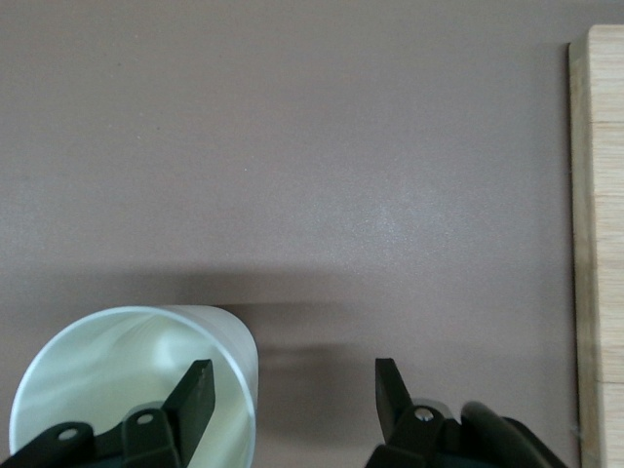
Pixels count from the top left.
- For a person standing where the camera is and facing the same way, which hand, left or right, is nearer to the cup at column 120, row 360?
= left
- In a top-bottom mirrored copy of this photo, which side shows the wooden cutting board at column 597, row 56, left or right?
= right
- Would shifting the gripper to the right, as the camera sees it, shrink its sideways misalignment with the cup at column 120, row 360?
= no
